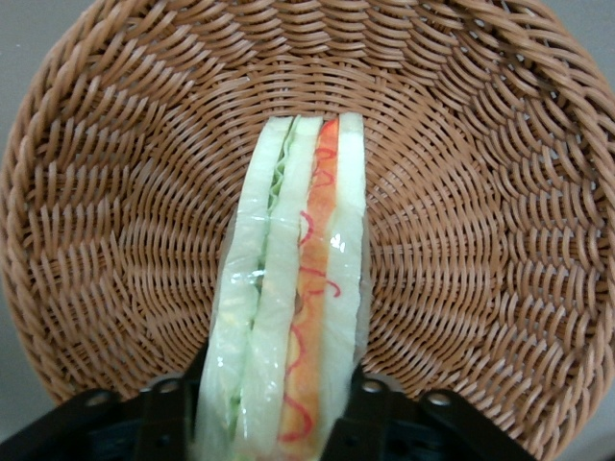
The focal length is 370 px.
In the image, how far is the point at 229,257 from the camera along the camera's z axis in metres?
0.13

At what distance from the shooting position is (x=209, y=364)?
0.380 feet

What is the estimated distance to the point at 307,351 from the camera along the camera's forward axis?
0.378ft

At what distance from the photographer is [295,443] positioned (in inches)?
4.21

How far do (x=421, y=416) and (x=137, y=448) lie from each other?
0.246ft

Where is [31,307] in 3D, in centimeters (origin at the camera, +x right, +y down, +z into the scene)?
(-13.9, 3.6, 18.4)

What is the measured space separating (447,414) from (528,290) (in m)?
0.12

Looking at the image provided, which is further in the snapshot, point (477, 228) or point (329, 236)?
point (477, 228)

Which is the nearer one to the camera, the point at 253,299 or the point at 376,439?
the point at 376,439

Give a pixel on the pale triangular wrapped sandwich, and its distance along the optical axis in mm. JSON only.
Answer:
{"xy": [292, 288], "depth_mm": 124}

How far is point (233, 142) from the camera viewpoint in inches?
7.84

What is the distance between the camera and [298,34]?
0.18 meters

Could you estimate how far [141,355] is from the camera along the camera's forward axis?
0.23m

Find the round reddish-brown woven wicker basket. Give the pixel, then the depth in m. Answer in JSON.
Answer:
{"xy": [480, 193], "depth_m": 0.196}

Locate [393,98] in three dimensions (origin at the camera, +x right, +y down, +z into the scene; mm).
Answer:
(43, -70, 191)

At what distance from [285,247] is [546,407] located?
0.494 feet

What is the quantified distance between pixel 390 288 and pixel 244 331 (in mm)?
113

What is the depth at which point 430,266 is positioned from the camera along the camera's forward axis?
0.20 m

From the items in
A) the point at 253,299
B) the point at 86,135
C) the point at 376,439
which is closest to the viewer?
the point at 376,439
